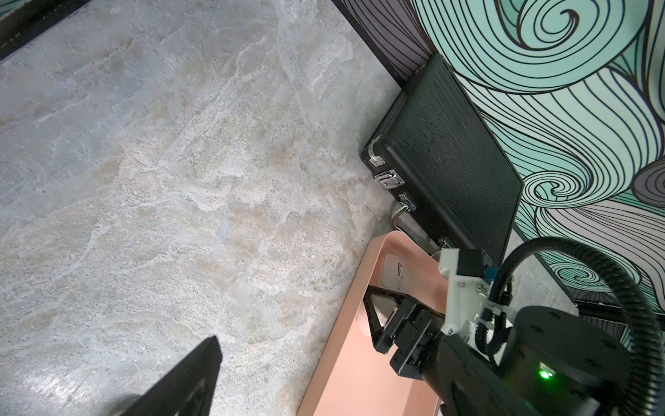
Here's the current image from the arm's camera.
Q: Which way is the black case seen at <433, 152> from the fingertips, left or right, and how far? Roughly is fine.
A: From here, 0.15 meters to the right.
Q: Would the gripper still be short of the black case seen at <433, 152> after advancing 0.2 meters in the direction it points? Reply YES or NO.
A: YES
